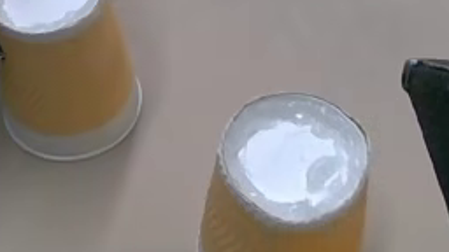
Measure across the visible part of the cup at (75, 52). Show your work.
Actual size ≈ 5.9 cm
Edge pixels: (1, 64), (126, 45)
Size in pixels = √((126 − 1)² + (64 − 45)²) = 126 px
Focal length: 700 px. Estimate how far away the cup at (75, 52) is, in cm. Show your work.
Distance = focal length × actual size ÷ size in pixels = 700 × 5.9 ÷ 126 = 32.8 cm
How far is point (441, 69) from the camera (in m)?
0.09
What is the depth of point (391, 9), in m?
0.39
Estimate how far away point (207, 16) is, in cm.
39.2
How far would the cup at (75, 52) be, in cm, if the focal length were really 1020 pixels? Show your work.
Distance = focal length × actual size ÷ size in pixels = 1020 × 5.9 ÷ 126 = 47.8 cm
